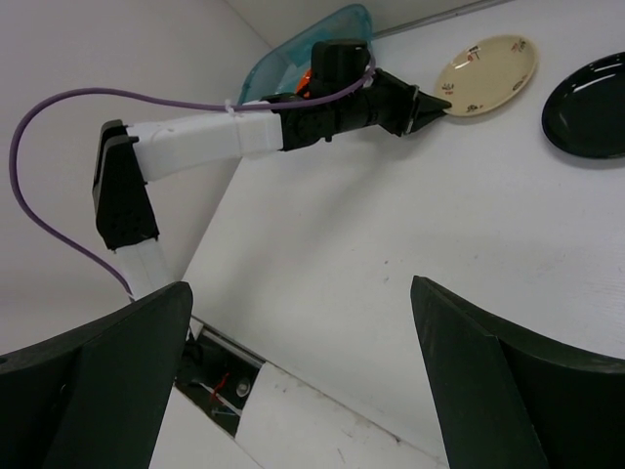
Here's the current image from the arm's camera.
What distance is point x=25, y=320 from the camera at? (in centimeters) 72.6 cm
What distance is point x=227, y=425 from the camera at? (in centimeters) 62.9 cm
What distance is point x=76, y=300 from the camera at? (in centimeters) 78.5 cm
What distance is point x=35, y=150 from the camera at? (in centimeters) 71.0 cm
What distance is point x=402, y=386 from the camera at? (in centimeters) 47.7 cm
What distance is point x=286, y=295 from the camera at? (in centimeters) 67.2 cm
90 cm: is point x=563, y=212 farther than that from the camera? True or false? False
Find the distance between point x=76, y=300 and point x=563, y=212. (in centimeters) 86.4 cm
